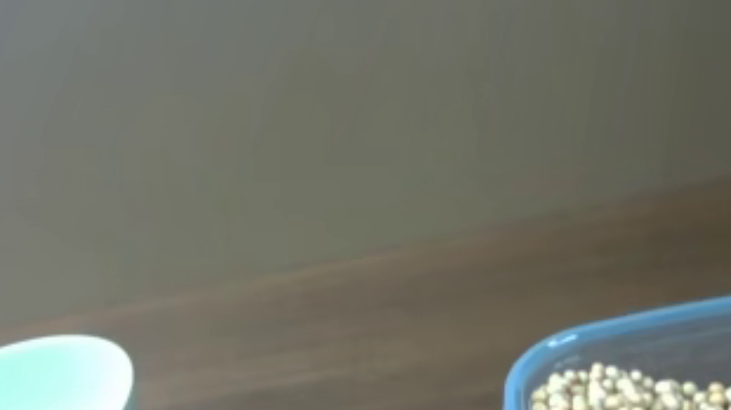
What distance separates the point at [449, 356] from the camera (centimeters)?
roughly 47 centimeters
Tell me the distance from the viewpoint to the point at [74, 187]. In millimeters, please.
roughly 645 millimeters
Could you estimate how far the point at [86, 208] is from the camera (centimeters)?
roughly 65 centimeters
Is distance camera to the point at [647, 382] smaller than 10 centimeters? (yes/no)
no
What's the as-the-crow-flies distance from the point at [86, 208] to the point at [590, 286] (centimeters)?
roughly 42 centimeters
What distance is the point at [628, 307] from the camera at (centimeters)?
roughly 46 centimeters
